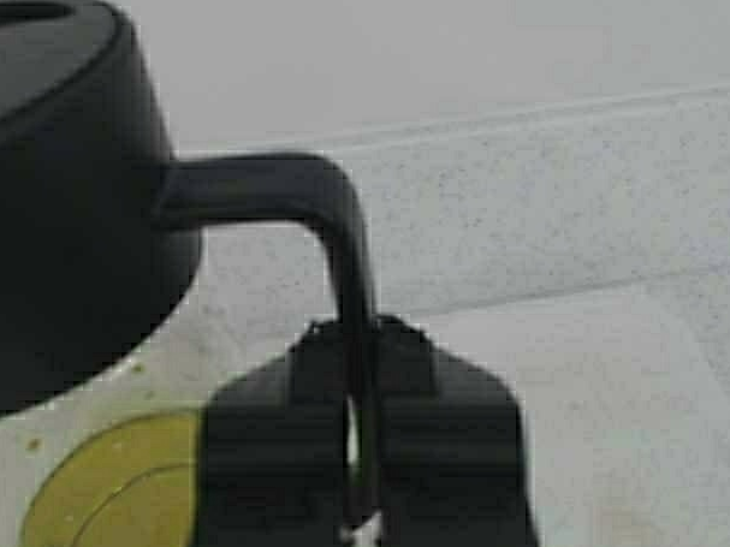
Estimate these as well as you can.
Q1. How far back from the lens is pixel x=618, y=221 (meters)? Leave out the unit.
A1. 0.371

Q2. camera to pixel x=600, y=266 distance pls
(in meters) Leave out the unit.
A2. 0.387

Q3. How far away does pixel x=520, y=197 sit from the point where this was shot (meters)? Leave out the unit.
A3. 0.358

Q4. What's the distance to pixel x=616, y=241 from the camera position (meters)? Leave out the unit.
A4. 0.377

Q5. Please give distance of pixel x=616, y=241 from pixel x=373, y=190. (in meters) Leave out the unit.
A5. 0.126

